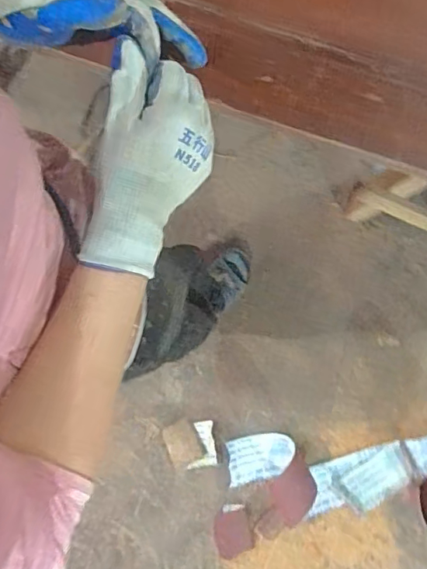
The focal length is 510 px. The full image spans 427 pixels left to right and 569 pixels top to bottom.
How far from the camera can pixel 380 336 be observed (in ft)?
4.32

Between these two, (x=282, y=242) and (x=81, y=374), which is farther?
(x=282, y=242)

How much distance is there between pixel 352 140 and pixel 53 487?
0.49m

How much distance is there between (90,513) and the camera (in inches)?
54.17

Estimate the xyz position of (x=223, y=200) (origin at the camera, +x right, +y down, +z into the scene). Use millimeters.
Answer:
(33, -239, 1386)

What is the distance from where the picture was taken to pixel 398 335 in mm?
1309

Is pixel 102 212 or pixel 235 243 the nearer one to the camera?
pixel 102 212

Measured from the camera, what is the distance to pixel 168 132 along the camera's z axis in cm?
35.4

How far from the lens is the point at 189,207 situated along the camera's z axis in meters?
1.39

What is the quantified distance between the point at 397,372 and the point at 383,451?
0.647ft

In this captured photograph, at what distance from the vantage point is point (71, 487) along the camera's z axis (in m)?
0.35

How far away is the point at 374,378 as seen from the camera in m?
1.31

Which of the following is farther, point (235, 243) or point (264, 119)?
point (235, 243)

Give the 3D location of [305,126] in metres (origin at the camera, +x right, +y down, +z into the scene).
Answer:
(0.118, -0.202, 0.616)

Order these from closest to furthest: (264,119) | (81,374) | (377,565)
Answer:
(81,374)
(264,119)
(377,565)

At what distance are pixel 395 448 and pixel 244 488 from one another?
0.39 m

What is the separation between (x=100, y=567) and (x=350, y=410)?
28.97 inches

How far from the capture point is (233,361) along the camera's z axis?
4.461 feet

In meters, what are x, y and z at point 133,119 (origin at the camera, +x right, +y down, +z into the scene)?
(-0.056, -0.119, 0.360)

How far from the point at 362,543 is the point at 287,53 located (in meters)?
1.17

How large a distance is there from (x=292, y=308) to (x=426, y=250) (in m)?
0.38

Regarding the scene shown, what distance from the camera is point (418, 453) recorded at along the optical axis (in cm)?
125.2

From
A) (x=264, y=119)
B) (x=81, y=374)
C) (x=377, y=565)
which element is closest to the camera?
(x=81, y=374)
